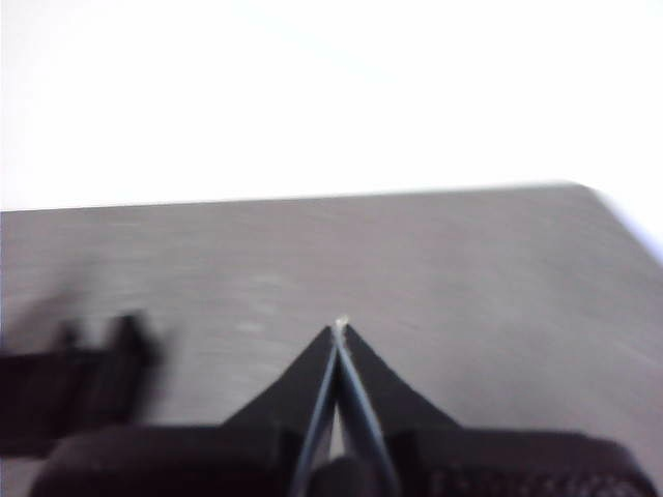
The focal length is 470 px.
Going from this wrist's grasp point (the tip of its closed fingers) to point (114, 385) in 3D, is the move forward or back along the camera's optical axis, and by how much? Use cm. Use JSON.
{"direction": "forward", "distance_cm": 31.2}

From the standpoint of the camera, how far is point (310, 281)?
618 mm

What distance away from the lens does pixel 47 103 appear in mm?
652

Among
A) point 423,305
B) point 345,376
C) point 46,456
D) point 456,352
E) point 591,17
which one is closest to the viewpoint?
point 345,376

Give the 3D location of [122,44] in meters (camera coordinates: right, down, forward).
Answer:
(-0.282, -0.264, 0.610)

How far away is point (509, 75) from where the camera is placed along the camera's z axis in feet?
2.21

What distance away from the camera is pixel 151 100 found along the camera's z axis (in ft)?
2.17

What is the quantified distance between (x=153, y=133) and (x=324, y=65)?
0.888 ft

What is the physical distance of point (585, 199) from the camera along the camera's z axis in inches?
29.98

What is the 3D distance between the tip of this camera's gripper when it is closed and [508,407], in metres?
0.41

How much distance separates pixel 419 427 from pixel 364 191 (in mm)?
713

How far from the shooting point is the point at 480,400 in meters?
0.48

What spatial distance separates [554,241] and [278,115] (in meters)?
0.44

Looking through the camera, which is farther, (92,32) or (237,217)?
(237,217)

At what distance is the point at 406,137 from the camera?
0.72 meters

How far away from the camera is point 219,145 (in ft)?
2.34

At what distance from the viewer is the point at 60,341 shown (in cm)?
49.0

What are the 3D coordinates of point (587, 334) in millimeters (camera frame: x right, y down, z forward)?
(289, 103, 547)

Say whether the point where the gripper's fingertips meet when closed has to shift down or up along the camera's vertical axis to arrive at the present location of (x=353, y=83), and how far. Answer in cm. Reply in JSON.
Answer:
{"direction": "up", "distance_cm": 25.9}

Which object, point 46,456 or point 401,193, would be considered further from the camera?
point 401,193

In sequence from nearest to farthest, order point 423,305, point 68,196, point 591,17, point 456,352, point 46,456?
point 46,456 < point 456,352 < point 423,305 < point 591,17 < point 68,196

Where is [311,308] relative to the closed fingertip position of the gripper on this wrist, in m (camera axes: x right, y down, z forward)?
(-0.035, 0.050, 0.448)

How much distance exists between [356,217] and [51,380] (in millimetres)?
446

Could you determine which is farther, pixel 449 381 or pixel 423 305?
pixel 423 305

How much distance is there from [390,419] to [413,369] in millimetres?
449

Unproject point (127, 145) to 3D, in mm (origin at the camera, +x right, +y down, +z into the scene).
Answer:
(-318, -153, 704)
